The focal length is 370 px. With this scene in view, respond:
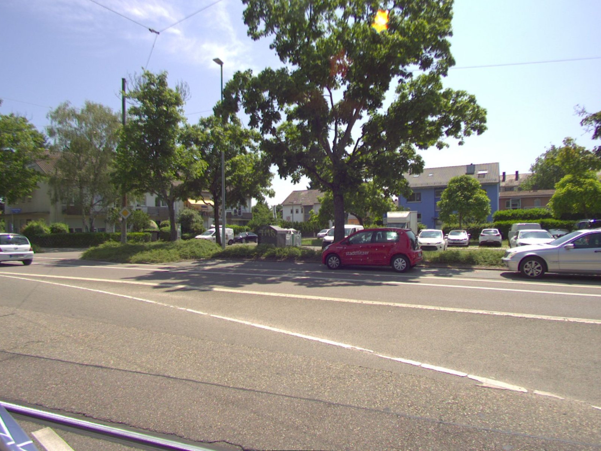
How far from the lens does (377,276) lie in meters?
12.6

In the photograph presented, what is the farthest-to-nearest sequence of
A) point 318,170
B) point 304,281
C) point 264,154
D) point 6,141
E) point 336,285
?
point 6,141, point 318,170, point 264,154, point 304,281, point 336,285

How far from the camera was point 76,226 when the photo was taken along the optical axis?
3880 centimetres

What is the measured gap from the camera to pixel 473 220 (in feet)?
141

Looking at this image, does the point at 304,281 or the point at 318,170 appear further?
the point at 318,170

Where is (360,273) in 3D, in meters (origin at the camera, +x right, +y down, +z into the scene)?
(2.12, 1.64, 13.23)

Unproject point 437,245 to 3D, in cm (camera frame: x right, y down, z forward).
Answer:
(772, 112, 2130)

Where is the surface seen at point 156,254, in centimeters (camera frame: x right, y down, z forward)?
(-725, 141, 1867)

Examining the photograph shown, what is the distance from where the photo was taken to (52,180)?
1249 inches

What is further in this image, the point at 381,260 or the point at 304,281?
the point at 381,260

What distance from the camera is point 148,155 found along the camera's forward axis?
66.3ft

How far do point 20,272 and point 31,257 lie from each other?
1749 millimetres

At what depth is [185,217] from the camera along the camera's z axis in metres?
46.3

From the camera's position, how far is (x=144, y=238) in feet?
124

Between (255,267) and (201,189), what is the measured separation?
15.0 meters

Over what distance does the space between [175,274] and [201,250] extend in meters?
6.79

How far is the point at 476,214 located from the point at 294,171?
108 feet

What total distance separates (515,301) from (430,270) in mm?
6268

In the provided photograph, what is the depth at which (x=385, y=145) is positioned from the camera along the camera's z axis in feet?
54.2

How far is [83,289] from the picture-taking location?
9.47 metres

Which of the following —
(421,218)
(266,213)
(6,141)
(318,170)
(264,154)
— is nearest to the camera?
(264,154)

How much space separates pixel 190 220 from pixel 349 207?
2017 centimetres

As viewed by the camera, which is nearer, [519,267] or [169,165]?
[519,267]
